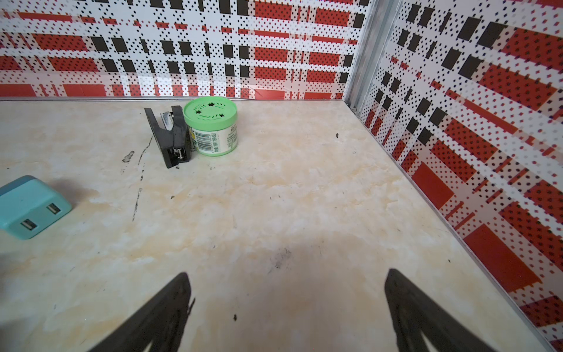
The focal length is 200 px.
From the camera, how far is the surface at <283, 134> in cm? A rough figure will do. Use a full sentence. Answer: Along the camera's viewing axis, the surface at <283, 134> is 33 cm out.
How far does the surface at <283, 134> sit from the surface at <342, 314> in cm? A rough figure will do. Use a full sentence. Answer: The surface at <283, 134> lies at a distance from the surface at <342, 314> of about 24 cm.
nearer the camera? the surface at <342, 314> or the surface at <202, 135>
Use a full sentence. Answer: Of the surface at <202, 135> and the surface at <342, 314>, the one nearer the lens is the surface at <342, 314>.
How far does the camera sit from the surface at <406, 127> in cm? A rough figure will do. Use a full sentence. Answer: The camera is separated from the surface at <406, 127> by 36 cm.
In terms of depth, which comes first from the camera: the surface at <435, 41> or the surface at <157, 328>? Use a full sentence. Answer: Between the surface at <435, 41> and the surface at <157, 328>, the one that comes first in depth is the surface at <157, 328>.
